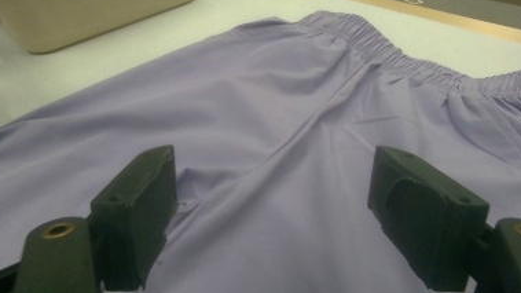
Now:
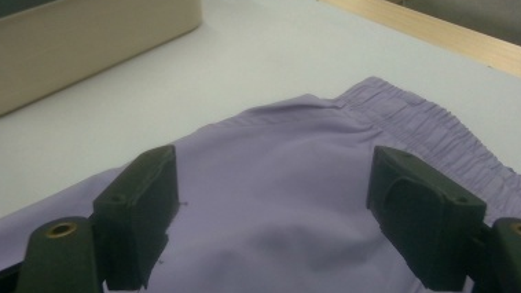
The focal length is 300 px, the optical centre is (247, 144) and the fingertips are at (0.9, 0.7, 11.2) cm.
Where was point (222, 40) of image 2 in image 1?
[212, 7]
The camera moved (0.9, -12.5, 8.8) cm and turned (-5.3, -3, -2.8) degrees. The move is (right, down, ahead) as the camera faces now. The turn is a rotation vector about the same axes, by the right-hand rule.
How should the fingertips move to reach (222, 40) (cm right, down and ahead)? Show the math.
Same point in image 1: (212, 7)
Lens distortion: small
With the camera's turn undone = (212, 7) rotated by (5.3, 3, 2.8) degrees = (234, -29)
Shift in y = -29 - 40 = -69 px
Pixels from centre = -29 - 144 = -173 px
Depth = (focal length * move down - pixels from centre * move ahead) / shift = (300 * (-12.5) - (-173) * 8.8) / (-69) = (-3750 - (-1522.4)) / (-69) = -2227.6 / (-69) = 32.3 cm
Right of the camera = (x - centre x) * depth / focal length = (222 - 247) * 32.3 / 300 = -2.7 cm
Down from the camera = (y - centre y) * depth / focal length = (40 - 144) * 32.3 / 300 = -11.2 cm
Offset = (right, down, depth) - fingertips = (-2.7, -11.2, 32.3) - (0.9, 0.7, 11.2) = (-3.6, -11.9, 21.1) cm
Between the fingers? no
